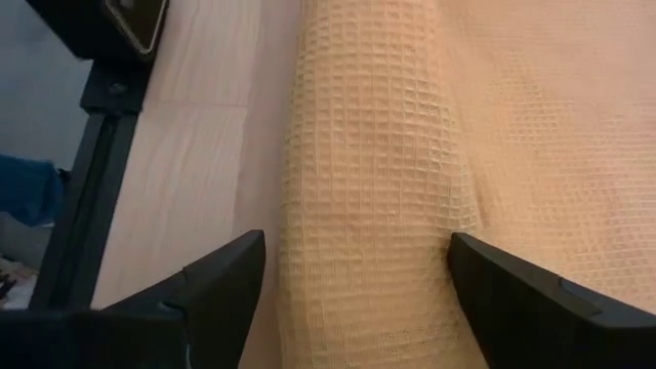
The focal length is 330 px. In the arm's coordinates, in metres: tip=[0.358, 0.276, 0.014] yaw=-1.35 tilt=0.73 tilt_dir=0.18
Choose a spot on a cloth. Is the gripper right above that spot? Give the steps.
Cloth: at (473, 126)
Going straight down, the gripper lands at: (361, 243)
Offset right in the image ≈ 0.058 m
Offset up in the image ≈ 0.060 m
Image right, in the arm's axes = (cos(yaw), sin(yaw)) = (cos(-1.35), sin(-1.35)) = (0.219, -0.976)
Image up, in the arm's axes = (-sin(yaw), cos(yaw)) = (0.976, 0.219)
Move = offset right · image right + offset up · image up = 0.058 · (0.219, -0.976) + 0.060 · (0.976, 0.219) = (0.071, -0.043) m
Target = tip + move = (0.358, 0.276) + (0.071, -0.043) = (0.429, 0.233) m
Distance to move = √(0.071² + (-0.043)²) = 0.083 m
Lined up (within 0.02 m)? 0.083 ≥ 0.02, so no
